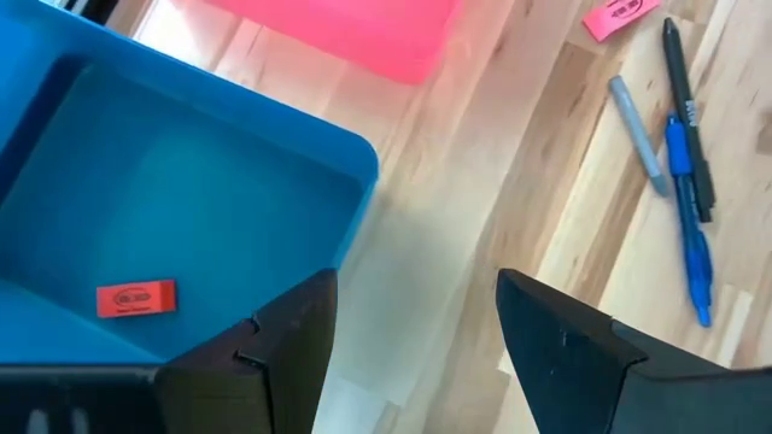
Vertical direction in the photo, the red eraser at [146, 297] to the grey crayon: up.
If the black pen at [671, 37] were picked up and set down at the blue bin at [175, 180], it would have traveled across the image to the left.
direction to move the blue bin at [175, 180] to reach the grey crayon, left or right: right
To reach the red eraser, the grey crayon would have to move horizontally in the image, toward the left.
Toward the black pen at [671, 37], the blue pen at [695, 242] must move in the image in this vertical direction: up.
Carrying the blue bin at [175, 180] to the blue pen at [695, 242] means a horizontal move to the right in the frame.
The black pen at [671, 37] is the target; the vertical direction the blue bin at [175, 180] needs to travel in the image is up.
